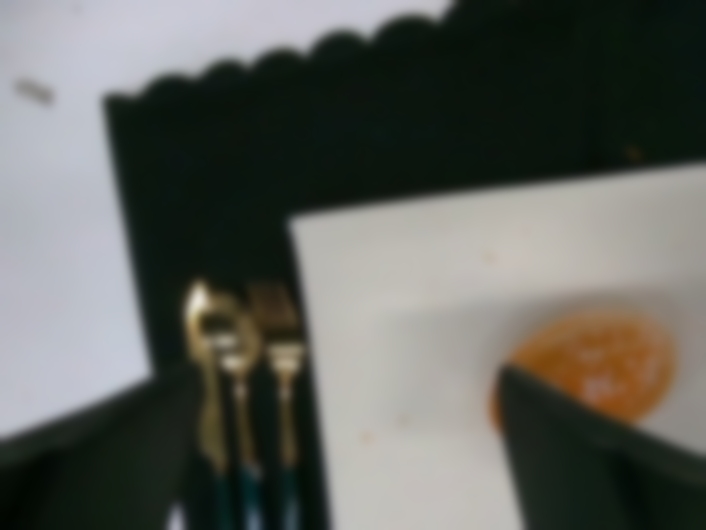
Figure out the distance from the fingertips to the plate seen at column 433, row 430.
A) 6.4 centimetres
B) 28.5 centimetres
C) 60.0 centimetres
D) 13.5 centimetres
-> D)
